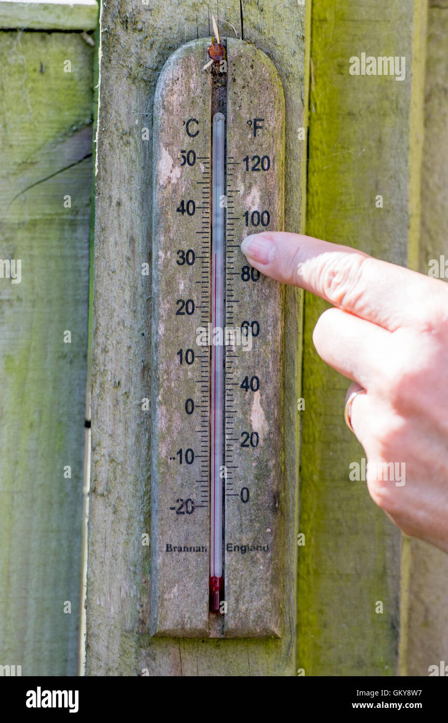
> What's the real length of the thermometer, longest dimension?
0.200 m
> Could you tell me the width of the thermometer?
0.042 m
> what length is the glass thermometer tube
0.165 m
